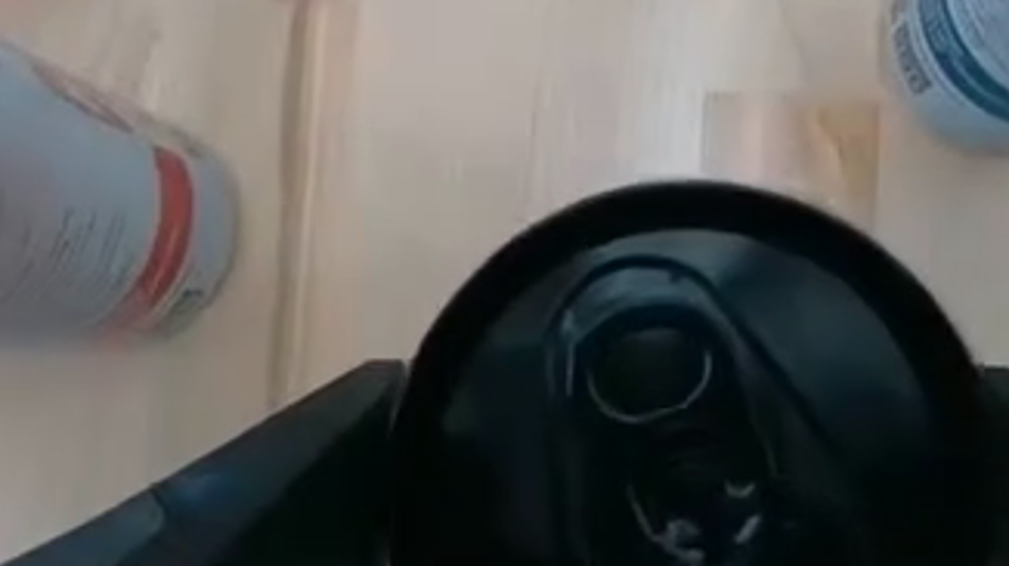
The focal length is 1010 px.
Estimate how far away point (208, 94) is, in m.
0.247
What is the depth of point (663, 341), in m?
0.089
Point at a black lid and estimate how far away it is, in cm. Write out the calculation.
Position in the image: (694, 552)
Endpoints: (397, 479), (979, 479)
Size in pixels = 979 - 397 = 582 px
Actual size ~ 5.4 cm
Distance from the camera = focal length * actual size / size in pixels = 1010 * 5.4 / 582 = 9.4 cm
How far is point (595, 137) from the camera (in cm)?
24.6
